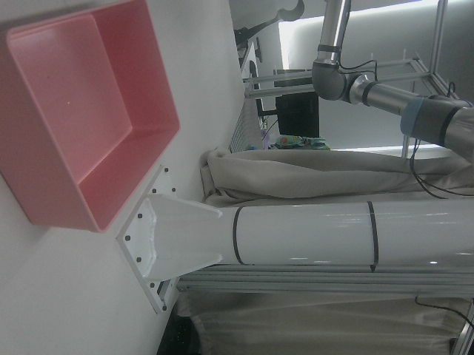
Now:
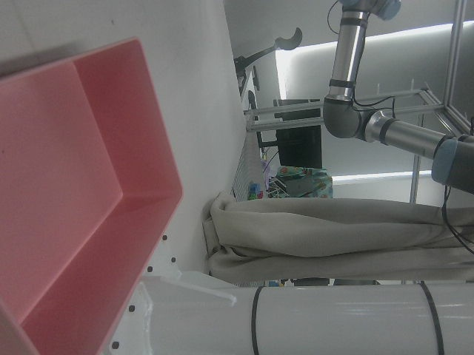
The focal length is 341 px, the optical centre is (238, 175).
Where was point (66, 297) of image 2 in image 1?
[93, 187]
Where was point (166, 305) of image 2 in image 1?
[167, 218]
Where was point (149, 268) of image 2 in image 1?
[154, 190]
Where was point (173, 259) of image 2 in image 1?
[173, 189]
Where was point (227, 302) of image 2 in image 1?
[215, 214]
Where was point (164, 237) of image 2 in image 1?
[166, 170]
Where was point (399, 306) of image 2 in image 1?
[347, 215]
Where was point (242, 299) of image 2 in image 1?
[227, 213]
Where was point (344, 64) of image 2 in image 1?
[331, 30]
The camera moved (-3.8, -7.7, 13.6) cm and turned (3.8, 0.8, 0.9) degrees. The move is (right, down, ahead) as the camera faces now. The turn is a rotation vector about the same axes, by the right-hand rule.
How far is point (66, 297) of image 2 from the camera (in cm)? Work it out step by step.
In image 1: (93, 187)
Lens distortion: small
Corrected for the turn = (93, 187) rotated by (-3.8, -0.8, -0.9) degrees = (87, 212)
Disparity in y = 212 - 297 = -85 px
Pixels from centre = 212 - 175 = 37 px
Depth = (focal length * move down - pixels from centre * move ahead) / disparity = (341 * (-7.7) - 37 * 13.6) / (-85) = (-2625.7 - 503.2) / (-85) = -3128.9 / (-85) = 36.8 cm
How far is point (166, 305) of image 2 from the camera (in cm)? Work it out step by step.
In image 1: (167, 218)
Lens distortion: small
Corrected for the turn = (167, 218) rotated by (-3.8, -0.8, -0.9) degrees = (162, 243)
Disparity in y = 243 - 305 = -62 px
Pixels from centre = 243 - 175 = 68 px
Depth = (focal length * move down - pixels from centre * move ahead) / disparity = (341 * (-7.7) - 68 * 13.6) / (-62) = (-2625.7 - 924.8) / (-62) = -3550.5 / (-62) = 57.3 cm
